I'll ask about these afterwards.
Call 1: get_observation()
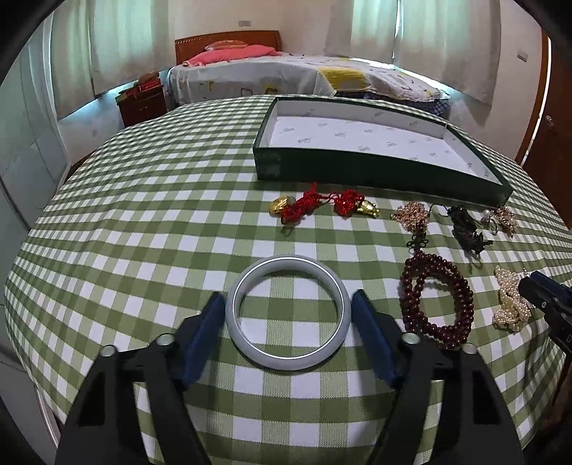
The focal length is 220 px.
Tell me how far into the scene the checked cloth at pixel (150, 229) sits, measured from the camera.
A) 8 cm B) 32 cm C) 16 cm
C)
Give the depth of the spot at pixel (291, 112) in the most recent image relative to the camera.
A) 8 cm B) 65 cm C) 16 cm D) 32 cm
D)
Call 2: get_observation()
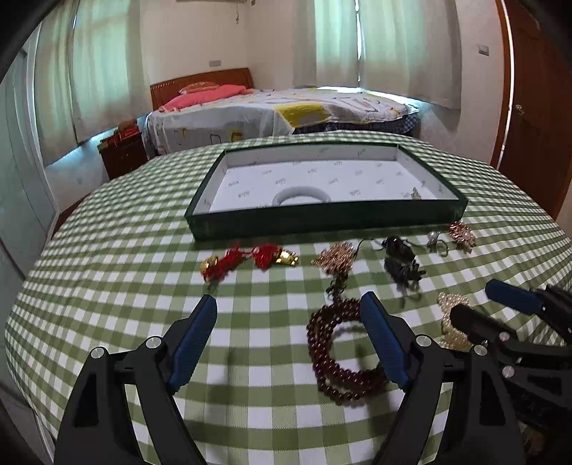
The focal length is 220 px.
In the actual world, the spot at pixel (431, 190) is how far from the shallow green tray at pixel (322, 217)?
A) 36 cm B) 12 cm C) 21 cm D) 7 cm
C)
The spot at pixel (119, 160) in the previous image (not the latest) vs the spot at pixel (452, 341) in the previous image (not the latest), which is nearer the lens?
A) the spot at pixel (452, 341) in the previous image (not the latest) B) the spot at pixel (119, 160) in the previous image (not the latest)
A)
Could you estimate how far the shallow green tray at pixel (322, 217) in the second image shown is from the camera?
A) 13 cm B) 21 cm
B)
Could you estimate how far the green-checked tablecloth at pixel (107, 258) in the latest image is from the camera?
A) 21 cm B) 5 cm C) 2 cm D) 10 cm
A)
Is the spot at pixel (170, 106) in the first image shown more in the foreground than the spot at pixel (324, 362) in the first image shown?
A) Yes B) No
B)
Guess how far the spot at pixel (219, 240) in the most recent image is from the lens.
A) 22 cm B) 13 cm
A)
